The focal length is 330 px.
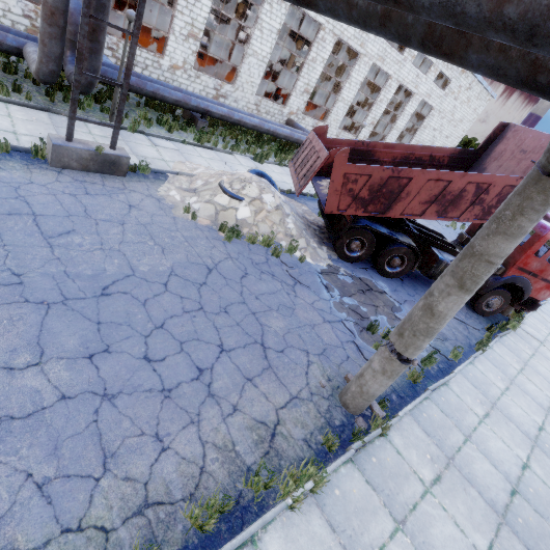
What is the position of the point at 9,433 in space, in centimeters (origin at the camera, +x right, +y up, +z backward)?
(-281, -167, -352)

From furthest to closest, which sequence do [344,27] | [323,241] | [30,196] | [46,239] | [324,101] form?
[324,101] > [344,27] > [323,241] > [30,196] > [46,239]

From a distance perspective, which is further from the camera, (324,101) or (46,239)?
(324,101)

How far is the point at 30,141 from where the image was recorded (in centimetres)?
816

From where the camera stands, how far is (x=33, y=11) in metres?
12.8

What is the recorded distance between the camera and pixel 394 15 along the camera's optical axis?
9.42 feet

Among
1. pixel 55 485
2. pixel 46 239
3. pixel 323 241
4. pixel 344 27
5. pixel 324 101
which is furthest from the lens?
pixel 324 101

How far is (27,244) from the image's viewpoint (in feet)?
18.3

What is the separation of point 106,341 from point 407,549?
4973mm

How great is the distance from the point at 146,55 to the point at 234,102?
5.74m

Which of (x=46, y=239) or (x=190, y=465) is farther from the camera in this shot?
(x=46, y=239)

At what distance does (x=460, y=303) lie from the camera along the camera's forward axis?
172 inches

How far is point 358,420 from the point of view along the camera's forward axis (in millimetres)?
5800

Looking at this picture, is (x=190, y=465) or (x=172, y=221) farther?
(x=172, y=221)

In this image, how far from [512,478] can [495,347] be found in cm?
546

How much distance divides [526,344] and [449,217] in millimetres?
6379

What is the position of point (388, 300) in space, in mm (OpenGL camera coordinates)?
(3441, -755, -10174)

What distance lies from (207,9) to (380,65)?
1483 cm

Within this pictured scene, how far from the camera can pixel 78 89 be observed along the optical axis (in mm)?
7173

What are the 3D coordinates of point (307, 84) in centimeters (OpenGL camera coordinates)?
(224, 1313, -2251)

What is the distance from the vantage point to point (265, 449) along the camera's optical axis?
468 cm

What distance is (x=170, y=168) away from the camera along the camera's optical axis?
1067cm

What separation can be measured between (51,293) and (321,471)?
4.76m
